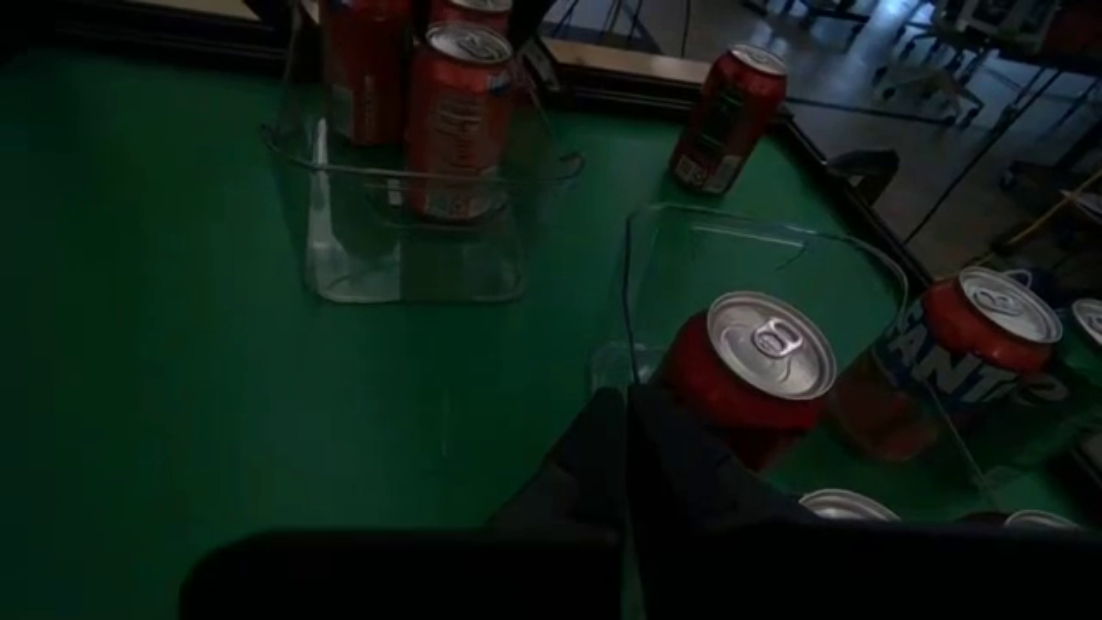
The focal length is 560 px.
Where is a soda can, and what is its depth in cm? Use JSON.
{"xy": [973, 336], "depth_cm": 28.8}
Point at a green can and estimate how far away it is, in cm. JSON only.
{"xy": [1051, 415], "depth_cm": 30.8}
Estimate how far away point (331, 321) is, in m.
0.340
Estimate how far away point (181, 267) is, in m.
0.340
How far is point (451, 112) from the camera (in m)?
0.343
